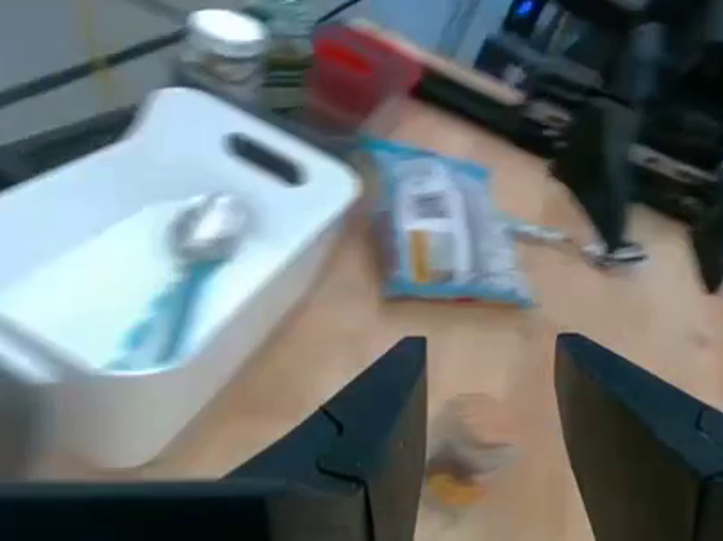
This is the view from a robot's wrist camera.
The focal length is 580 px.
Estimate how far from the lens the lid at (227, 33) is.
37.4 centimeters
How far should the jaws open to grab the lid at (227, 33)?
4.9 centimeters
